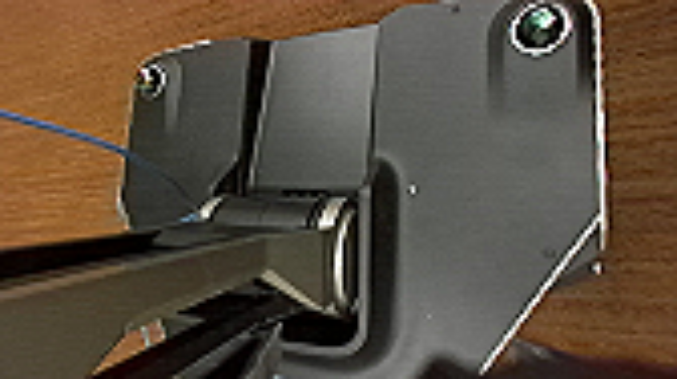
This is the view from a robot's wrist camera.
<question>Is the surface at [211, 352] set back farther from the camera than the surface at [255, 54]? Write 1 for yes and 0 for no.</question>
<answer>0</answer>
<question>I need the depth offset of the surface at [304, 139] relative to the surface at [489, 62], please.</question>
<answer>10.6 cm</answer>
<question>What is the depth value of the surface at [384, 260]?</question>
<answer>40.5 cm</answer>
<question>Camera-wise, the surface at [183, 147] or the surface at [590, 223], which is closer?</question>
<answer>the surface at [590, 223]</answer>
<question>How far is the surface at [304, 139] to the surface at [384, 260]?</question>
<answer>20.8 cm</answer>
